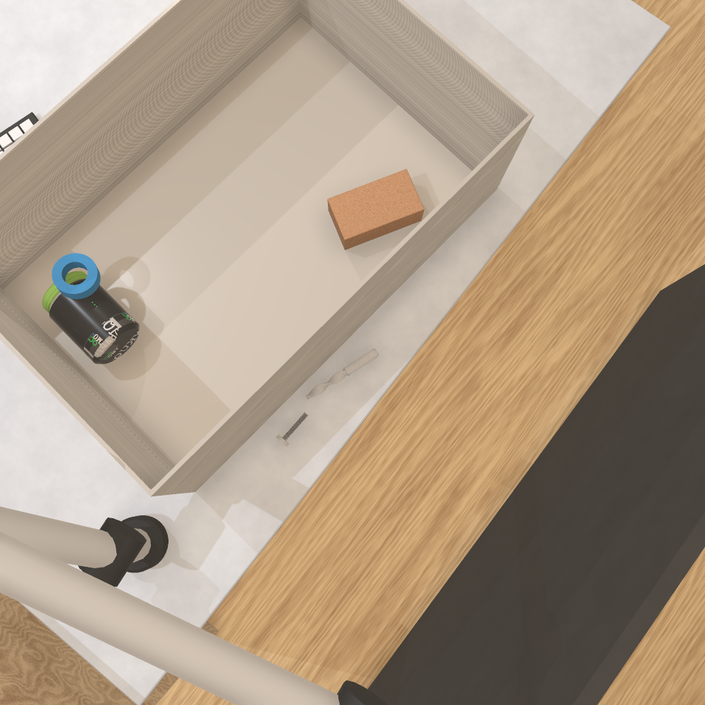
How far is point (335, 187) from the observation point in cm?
103.9

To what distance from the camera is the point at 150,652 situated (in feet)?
1.911

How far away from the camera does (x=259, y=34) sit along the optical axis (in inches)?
40.69

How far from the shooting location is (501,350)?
1.771 meters

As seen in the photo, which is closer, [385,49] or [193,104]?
[385,49]

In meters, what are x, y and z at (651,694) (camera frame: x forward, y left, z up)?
(1.637, -0.678, -0.778)

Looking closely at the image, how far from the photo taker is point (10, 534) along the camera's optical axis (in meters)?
0.675

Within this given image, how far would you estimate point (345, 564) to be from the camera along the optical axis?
1684mm

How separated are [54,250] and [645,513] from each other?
876 millimetres

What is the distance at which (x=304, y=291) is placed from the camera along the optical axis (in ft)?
3.322

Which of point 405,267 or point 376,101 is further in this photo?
point 376,101

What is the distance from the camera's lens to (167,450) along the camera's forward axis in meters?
0.975

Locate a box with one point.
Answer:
(375,209)

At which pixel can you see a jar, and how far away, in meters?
(92, 321), 0.926 meters

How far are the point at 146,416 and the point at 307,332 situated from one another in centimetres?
24.7

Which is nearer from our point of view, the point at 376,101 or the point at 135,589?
the point at 135,589

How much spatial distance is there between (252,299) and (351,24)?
1.310 ft

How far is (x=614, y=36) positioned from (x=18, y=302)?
0.955 metres

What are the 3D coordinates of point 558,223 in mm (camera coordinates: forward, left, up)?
(1826, -521, 326)
